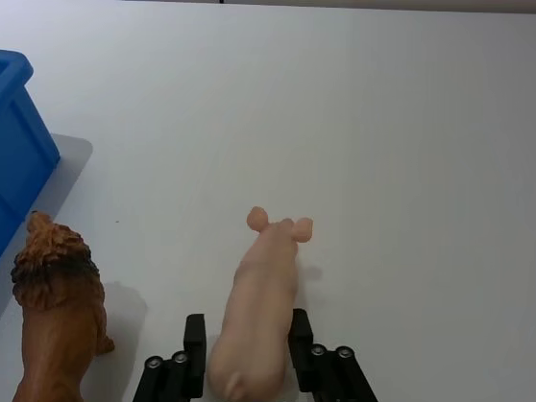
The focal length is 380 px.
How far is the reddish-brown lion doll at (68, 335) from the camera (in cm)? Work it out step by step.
Real span: about 3.4 cm
Endpoints: (22, 335), (108, 335)
Apparent span = 108 - 22 = 86 px
Depth = focal length * real span / apparent span = 380 * 3.4 / 86 = 15.0 cm
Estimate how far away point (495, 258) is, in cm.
20.3
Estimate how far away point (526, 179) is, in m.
0.232
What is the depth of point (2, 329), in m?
0.197
